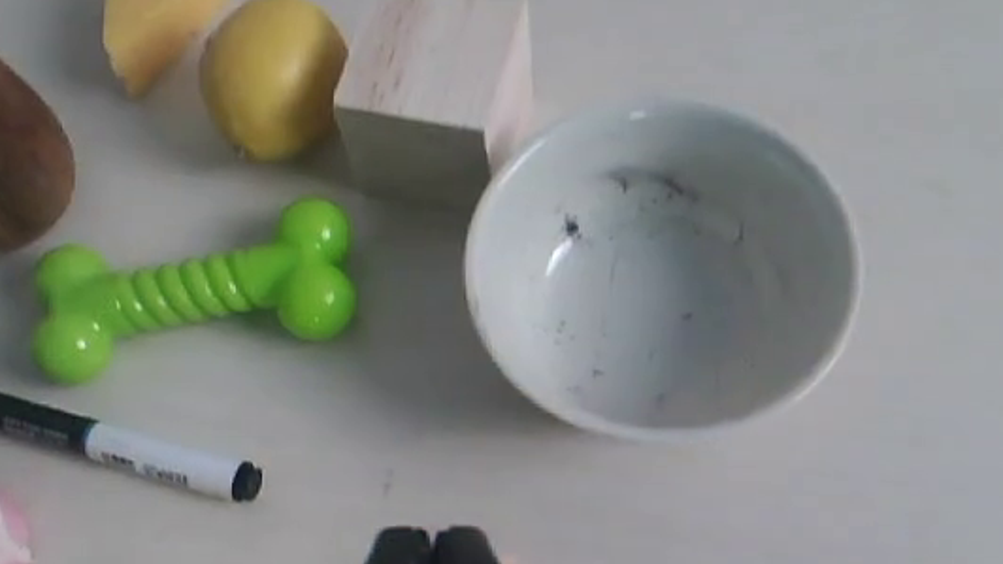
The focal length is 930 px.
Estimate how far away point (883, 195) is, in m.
0.366
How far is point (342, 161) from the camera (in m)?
0.412
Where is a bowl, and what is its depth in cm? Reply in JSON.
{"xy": [662, 266], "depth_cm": 36.0}
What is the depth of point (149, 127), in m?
0.439
